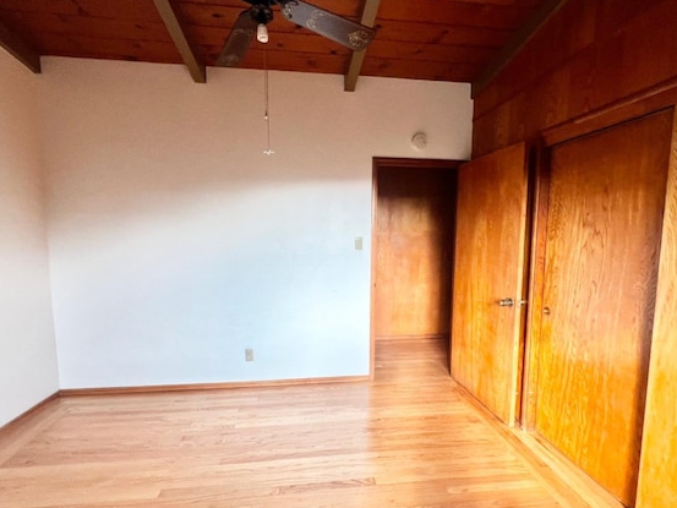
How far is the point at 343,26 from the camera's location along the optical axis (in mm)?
1401

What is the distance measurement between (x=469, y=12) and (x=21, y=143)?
3133 mm

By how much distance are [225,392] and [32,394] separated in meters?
1.32

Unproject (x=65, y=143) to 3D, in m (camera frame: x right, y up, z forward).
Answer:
(-2.05, 0.82, 2.48)

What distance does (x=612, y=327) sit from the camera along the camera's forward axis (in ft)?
5.33

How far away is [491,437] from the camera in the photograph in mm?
2102

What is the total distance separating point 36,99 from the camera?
2.42 metres

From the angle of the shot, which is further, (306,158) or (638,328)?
(306,158)

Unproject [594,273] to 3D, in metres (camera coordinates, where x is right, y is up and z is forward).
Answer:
(1.34, -0.10, 1.73)

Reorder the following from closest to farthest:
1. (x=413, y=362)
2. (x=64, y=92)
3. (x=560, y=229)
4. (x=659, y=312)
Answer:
(x=659, y=312), (x=560, y=229), (x=64, y=92), (x=413, y=362)

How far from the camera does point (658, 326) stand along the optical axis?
4.42 feet

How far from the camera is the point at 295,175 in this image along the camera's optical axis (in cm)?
270

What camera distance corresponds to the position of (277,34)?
90.3 inches

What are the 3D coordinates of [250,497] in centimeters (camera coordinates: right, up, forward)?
(-44, -120, 160)

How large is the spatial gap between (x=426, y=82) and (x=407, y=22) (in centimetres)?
66

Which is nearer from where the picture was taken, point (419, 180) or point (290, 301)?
point (290, 301)

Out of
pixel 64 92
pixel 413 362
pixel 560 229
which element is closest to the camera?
pixel 560 229

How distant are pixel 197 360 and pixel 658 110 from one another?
3207mm

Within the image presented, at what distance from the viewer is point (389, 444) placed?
202 cm

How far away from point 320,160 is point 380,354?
216cm

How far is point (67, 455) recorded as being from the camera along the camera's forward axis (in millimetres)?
1912

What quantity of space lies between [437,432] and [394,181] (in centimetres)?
279

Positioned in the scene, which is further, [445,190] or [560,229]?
[445,190]
